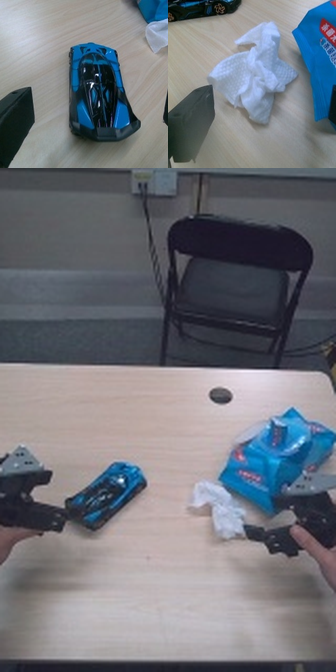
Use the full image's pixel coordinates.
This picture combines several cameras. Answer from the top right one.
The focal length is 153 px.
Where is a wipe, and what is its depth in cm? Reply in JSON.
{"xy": [255, 80], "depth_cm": 13.9}
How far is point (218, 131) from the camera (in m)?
0.148
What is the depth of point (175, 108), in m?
0.068
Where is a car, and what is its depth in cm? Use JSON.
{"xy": [194, 7], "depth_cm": 24.7}
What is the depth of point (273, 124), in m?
0.144
